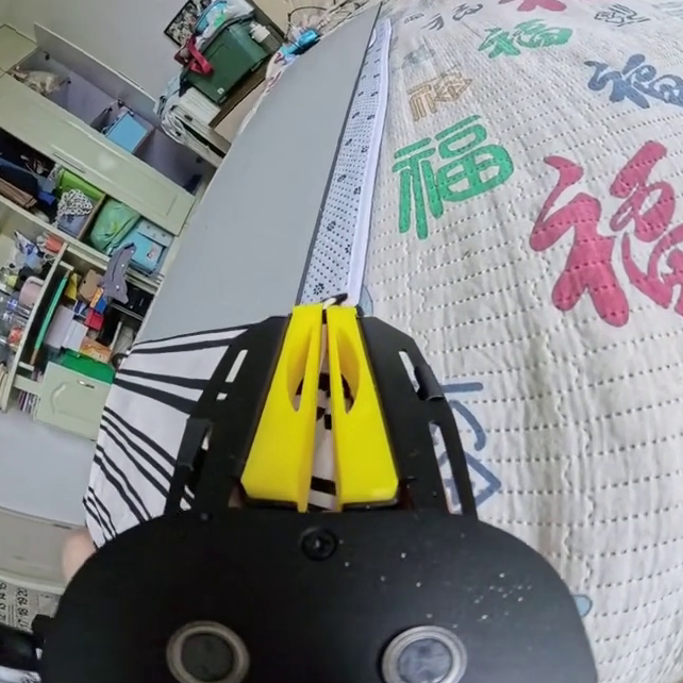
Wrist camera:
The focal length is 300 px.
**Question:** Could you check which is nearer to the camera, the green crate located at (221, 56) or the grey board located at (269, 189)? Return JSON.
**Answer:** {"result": "grey board"}

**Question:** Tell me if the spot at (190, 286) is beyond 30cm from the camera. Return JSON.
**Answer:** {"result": true}

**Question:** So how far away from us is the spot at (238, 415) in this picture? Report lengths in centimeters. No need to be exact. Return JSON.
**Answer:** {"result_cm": 7}

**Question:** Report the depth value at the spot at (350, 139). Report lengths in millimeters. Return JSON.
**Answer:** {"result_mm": 390}

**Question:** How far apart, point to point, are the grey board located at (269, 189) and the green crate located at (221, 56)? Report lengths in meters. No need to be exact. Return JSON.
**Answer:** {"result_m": 2.14}

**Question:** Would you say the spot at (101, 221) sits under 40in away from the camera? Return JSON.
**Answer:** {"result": false}

